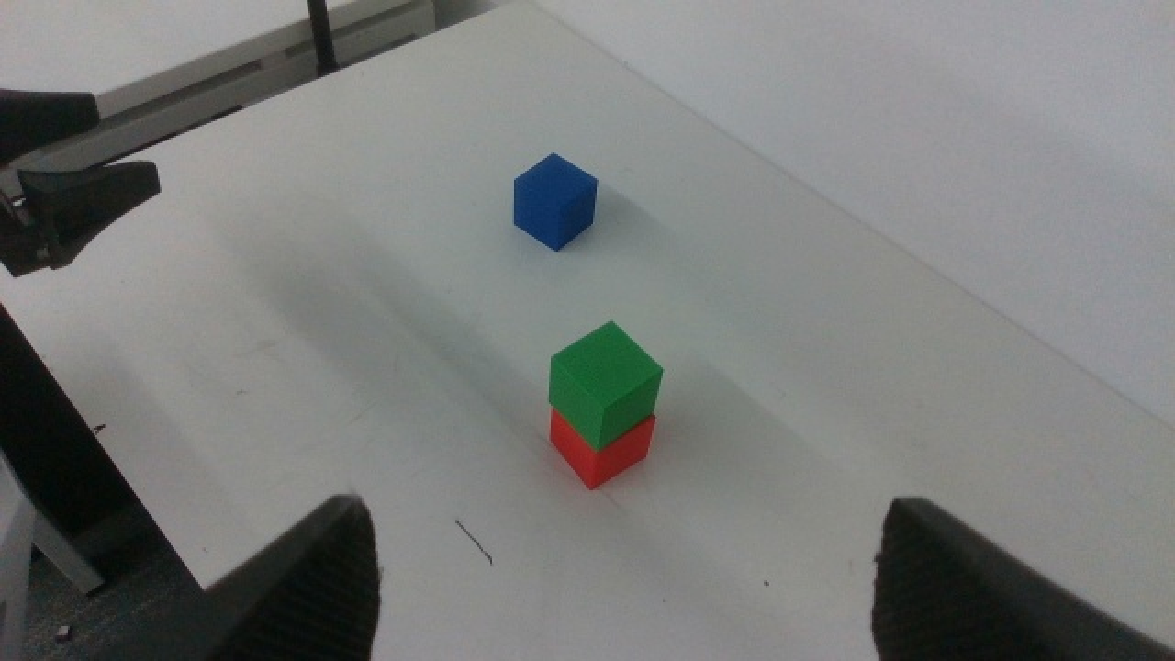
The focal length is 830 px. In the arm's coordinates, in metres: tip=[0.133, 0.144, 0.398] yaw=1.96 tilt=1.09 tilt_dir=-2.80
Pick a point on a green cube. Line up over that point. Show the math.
Green cube: pixel (606, 375)
Where the gripper would land: below the picture
Gap right in the picture ≈ 0.028 m
Gap up in the picture ≈ 0.259 m
Picture right, in the arm's axes = (cos(yaw), sin(yaw)) = (cos(1.96), sin(1.96)) = (-0.379, 0.925)
Picture up, in the arm's axes = (-sin(yaw), cos(yaw)) = (-0.925, -0.379)
Move = gap right × picture right + gap up × picture up = 0.028 × (-0.379, 0.925) + 0.259 × (-0.925, -0.379) = (-0.250, -0.072) m
Goal = tip + move = (0.133, 0.144) + (-0.250, -0.072) = (-0.117, 0.072) m
Length of the move = √((-0.250)² + (-0.072)²) = 0.260 m
Lined up before moving (within 0.02 m)? 0.260 ≥ 0.02, so no
